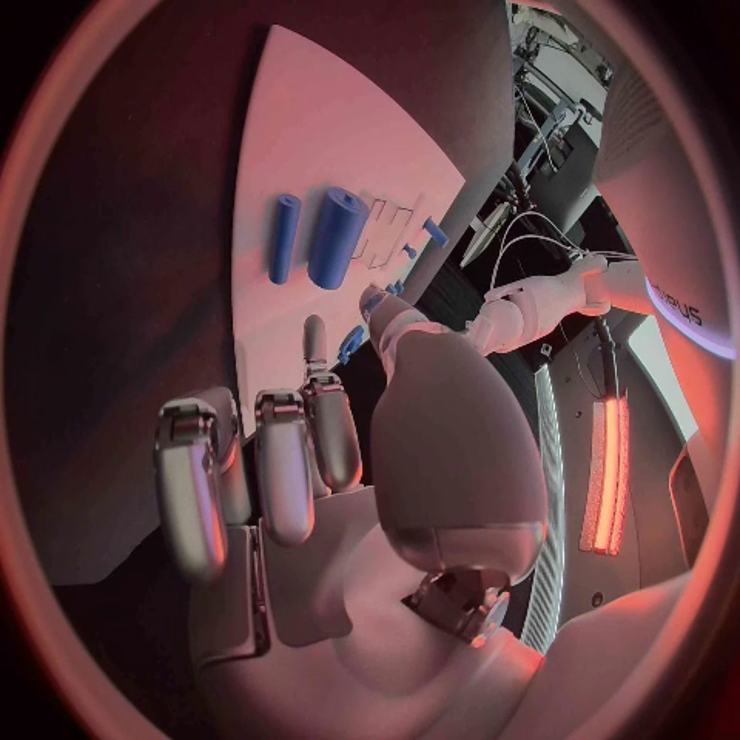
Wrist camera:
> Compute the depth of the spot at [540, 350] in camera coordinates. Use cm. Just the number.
240.3
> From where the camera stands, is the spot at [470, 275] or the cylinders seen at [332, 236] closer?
cylinders seen at [332, 236]
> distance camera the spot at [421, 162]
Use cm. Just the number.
18.0
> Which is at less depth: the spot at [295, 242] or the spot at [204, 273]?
spot at [204, 273]
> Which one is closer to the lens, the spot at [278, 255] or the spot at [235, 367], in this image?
spot at [278, 255]
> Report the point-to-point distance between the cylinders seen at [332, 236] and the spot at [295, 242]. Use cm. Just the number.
3.1
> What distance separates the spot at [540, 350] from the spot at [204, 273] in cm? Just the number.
351.0
